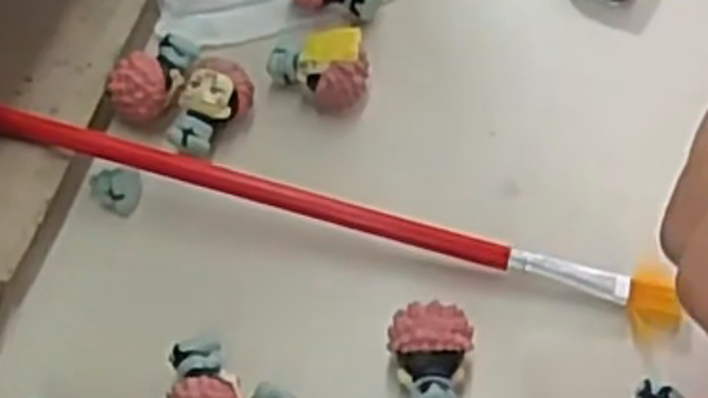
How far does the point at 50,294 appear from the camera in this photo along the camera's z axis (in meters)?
0.287

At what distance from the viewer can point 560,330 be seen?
276 mm

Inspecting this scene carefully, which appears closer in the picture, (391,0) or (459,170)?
(459,170)

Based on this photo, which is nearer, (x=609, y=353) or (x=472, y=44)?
(x=609, y=353)

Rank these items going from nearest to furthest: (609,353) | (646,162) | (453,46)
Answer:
(609,353) → (646,162) → (453,46)

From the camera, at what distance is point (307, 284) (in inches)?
11.51

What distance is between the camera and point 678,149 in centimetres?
30.1

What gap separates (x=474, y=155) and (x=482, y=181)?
0.034 feet

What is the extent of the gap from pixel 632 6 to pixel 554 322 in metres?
0.113

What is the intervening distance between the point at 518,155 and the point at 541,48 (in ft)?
0.145

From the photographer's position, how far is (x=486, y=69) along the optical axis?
0.328 m

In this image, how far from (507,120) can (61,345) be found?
13.9 cm

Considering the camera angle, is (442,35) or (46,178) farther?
(442,35)

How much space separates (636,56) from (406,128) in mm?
74

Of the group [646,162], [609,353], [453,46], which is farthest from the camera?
[453,46]

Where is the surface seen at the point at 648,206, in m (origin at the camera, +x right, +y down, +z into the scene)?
(0.078, 0.002, 0.289)

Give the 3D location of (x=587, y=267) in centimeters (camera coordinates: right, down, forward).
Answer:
(5.9, 1.7, 27.9)

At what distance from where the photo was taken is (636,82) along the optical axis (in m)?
0.319

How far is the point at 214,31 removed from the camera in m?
0.337

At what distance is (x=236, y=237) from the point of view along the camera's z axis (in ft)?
0.980

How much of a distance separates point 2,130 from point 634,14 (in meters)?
0.191

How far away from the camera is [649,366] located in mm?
267

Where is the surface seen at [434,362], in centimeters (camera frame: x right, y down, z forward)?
(1.9, 3.8, 25.6)
